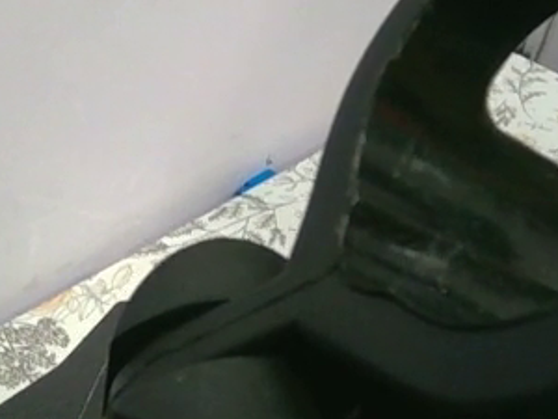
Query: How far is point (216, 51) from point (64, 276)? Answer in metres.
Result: 0.151 m
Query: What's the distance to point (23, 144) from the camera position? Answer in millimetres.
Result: 363 mm
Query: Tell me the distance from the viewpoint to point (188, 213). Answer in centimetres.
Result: 50.5 cm
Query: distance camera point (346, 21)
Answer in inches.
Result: 21.0 in
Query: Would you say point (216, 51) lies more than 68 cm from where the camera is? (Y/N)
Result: N
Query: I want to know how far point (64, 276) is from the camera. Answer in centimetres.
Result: 44.0 cm
